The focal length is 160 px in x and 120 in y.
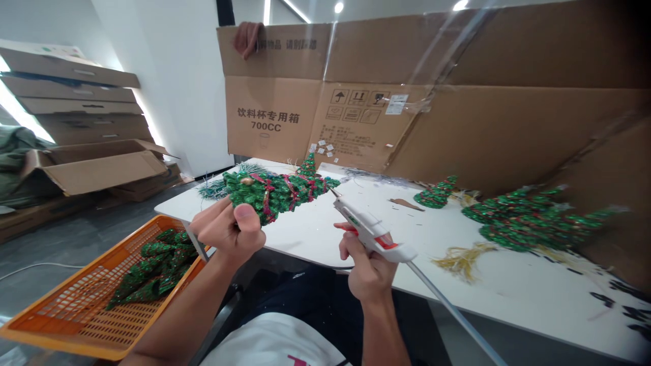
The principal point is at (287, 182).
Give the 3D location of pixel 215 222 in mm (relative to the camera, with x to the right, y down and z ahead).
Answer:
(-74, 55, 164)

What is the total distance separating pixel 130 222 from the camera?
1.193 m

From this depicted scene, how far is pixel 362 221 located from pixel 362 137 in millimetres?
636

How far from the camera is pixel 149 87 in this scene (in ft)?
4.324

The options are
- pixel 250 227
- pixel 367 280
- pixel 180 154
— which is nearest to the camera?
pixel 250 227

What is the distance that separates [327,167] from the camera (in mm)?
898

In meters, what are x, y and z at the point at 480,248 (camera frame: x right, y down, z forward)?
(0.522, 0.238, 0.428)

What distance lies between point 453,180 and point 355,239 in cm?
61.1

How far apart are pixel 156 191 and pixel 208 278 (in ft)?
5.950

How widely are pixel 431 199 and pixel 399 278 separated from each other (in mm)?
436

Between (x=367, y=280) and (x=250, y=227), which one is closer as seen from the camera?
(x=250, y=227)

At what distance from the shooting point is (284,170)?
810 mm

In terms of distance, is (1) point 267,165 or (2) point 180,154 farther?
(2) point 180,154

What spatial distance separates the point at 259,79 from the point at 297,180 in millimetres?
798

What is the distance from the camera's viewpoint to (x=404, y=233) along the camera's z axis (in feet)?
1.545

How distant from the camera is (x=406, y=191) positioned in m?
0.721

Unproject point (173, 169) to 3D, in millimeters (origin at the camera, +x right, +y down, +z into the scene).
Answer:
(-1184, -164, 1661)

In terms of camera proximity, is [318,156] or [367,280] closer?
[367,280]

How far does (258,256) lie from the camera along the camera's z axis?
0.957 meters

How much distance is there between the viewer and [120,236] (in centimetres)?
108.6

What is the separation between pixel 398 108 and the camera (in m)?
0.584

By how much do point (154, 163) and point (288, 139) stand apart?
99.3 cm

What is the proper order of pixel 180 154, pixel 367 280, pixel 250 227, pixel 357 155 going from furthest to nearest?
pixel 180 154 → pixel 357 155 → pixel 367 280 → pixel 250 227
